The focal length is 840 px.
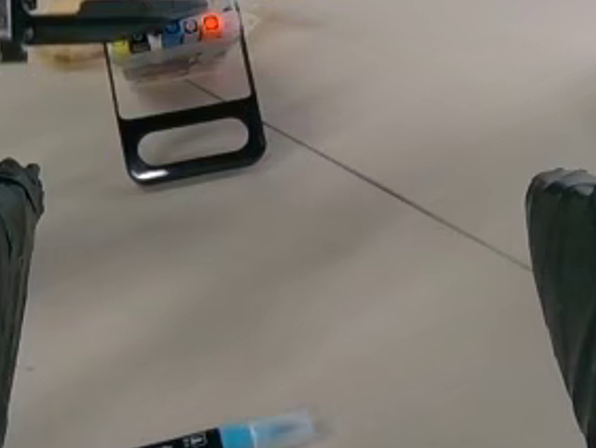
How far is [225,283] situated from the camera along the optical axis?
375mm

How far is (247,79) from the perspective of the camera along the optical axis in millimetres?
453

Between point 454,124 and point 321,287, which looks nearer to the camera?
point 321,287

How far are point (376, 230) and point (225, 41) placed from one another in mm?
125

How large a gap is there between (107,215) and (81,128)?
10.1 centimetres

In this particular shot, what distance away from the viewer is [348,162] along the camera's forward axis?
0.445 m

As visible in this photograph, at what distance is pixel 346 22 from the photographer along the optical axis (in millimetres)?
594

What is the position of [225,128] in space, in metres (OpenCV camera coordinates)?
(-0.040, -0.053, 0.468)

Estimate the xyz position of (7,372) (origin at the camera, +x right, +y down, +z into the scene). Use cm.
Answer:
(-3.1, 1.6, 8.9)

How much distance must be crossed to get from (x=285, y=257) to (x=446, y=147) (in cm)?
11.8

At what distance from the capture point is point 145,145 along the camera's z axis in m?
0.462

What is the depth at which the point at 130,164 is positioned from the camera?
1.423 ft

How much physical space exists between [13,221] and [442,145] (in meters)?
0.377

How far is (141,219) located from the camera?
0.420m

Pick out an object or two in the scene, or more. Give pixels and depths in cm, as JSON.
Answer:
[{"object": "holder", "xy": [191, 128], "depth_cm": 47.0}]

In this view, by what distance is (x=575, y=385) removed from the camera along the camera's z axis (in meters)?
0.094
